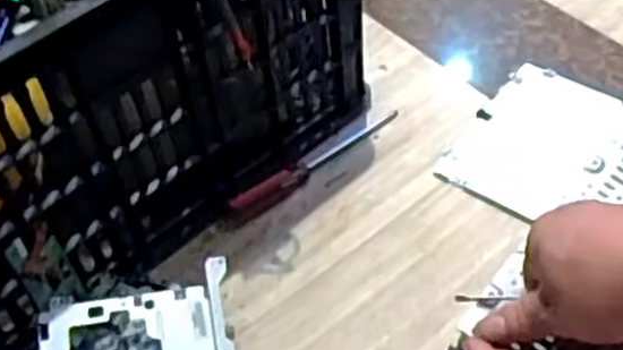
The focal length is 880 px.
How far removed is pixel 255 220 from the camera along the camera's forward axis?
818mm

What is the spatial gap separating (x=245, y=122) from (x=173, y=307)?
0.183 metres

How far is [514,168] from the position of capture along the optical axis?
82.4cm

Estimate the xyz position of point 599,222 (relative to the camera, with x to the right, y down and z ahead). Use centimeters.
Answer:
(13.9, 2.3, 42.6)

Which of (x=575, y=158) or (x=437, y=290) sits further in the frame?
(x=575, y=158)

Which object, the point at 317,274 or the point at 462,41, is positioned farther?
the point at 462,41

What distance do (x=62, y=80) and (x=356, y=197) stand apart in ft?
1.028

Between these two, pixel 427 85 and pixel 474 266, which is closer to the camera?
pixel 474 266

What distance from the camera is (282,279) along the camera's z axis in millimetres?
777

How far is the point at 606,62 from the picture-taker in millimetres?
899

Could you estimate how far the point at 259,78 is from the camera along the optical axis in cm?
75.8

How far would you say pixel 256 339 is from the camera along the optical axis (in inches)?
28.88

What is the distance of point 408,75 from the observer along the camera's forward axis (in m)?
0.920

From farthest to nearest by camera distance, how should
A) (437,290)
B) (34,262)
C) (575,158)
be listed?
1. (575,158)
2. (437,290)
3. (34,262)

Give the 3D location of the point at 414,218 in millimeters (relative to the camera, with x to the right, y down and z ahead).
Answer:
(93, 39, 800)

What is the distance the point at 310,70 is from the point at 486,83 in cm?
20.7

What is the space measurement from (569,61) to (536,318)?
510mm

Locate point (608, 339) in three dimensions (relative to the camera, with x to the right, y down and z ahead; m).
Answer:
(0.144, 0.080, 0.428)

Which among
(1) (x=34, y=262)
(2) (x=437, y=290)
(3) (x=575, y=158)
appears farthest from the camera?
(3) (x=575, y=158)

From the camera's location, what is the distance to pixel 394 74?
923mm

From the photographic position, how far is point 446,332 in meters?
0.714

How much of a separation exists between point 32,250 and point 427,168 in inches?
14.51

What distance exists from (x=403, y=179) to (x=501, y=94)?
0.147m
